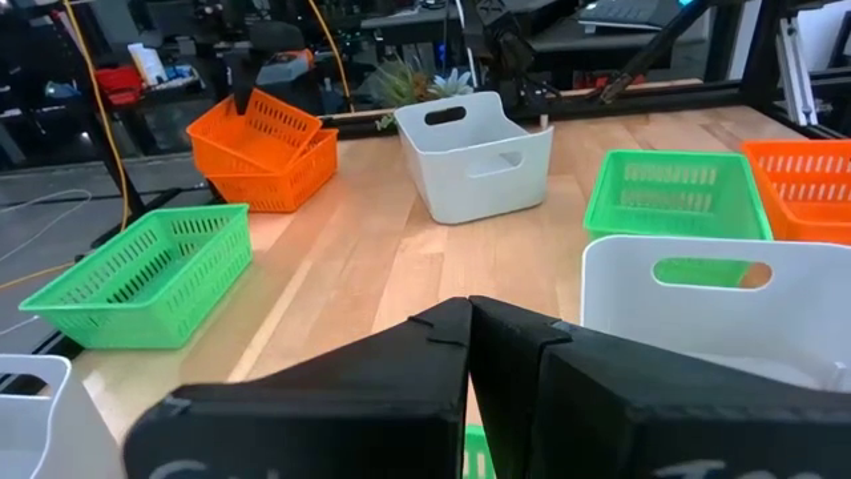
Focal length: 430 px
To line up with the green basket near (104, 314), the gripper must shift left.
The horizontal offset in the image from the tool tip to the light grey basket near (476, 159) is 0.034 metres right.
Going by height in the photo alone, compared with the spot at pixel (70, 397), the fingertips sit higher.
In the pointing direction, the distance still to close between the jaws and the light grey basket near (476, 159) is 0.323 metres.
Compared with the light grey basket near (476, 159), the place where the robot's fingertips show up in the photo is lower.
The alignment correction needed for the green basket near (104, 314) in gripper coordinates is 0.254 metres left and 0.103 metres down.
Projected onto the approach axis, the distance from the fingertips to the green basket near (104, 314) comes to 0.185 metres.
